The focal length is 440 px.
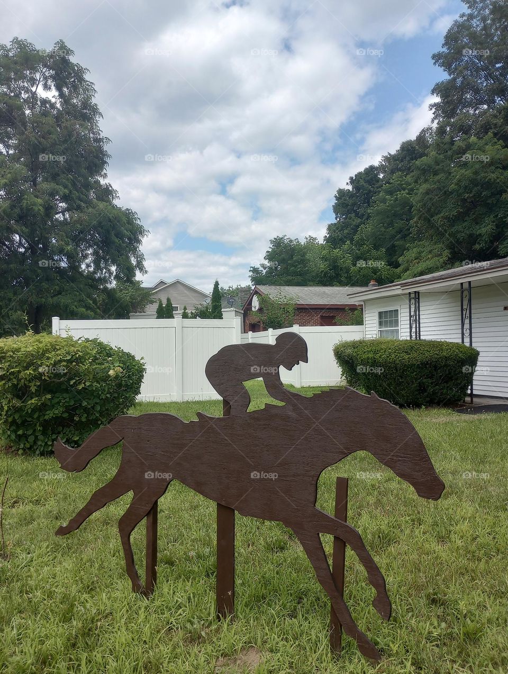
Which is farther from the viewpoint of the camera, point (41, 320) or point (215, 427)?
point (41, 320)

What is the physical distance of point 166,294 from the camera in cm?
4262

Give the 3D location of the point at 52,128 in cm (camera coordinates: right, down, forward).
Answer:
(-930, -964, 2047)

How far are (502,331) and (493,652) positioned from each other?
31.3 feet

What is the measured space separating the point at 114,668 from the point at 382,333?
13.1 meters

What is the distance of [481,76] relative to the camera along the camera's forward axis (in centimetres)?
2341

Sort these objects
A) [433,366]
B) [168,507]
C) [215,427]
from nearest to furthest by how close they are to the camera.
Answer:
[215,427]
[168,507]
[433,366]

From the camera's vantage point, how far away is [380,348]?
9172 mm

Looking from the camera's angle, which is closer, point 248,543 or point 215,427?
point 215,427

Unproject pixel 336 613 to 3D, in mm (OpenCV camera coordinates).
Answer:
(380, 1279, 2047)

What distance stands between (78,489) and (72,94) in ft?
76.9

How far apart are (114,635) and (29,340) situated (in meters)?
4.48

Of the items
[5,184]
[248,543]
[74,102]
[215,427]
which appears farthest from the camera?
[74,102]

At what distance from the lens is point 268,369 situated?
2.23 meters

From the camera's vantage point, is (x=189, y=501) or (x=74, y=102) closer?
(x=189, y=501)

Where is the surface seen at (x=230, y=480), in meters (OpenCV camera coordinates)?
(-0.12, 0.74, 2.28)

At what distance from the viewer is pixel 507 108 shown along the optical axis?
2072 centimetres

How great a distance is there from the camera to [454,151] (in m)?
21.1

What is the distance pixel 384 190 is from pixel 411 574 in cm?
3271

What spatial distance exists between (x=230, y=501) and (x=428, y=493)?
953 millimetres

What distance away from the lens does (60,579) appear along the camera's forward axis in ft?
8.80

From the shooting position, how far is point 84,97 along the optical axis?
22.3 metres

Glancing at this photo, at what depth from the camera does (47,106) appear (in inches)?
843
